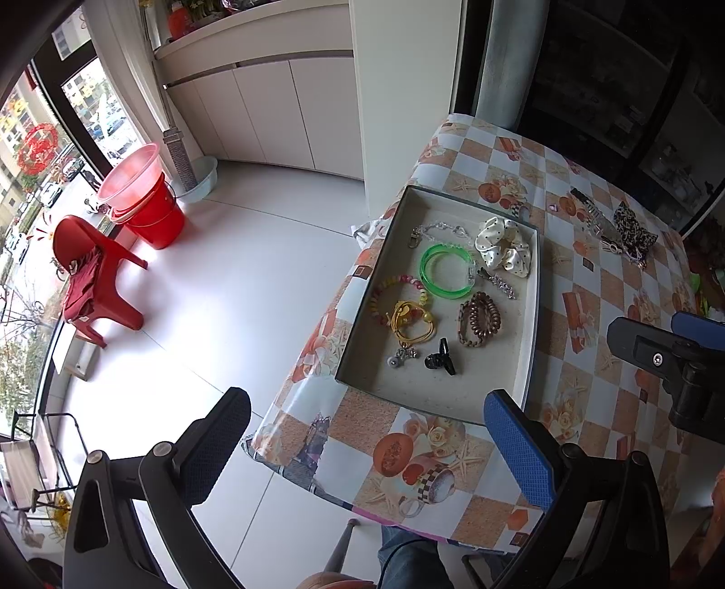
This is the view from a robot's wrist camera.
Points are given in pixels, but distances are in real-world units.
distance between the point at <215, 279> and the point at <393, 314> - 998 millimetres
the point at <214, 507> z-depth - 708 millimetres
depth to the point at <336, 77> - 672 millimetres
shallower of the point at <299, 489> and the point at <393, 314> - the point at <393, 314>
deeper object, the point at <215, 279> vs the point at <364, 515> - the point at <215, 279>
depth at the point at <239, 168> - 1310 millimetres
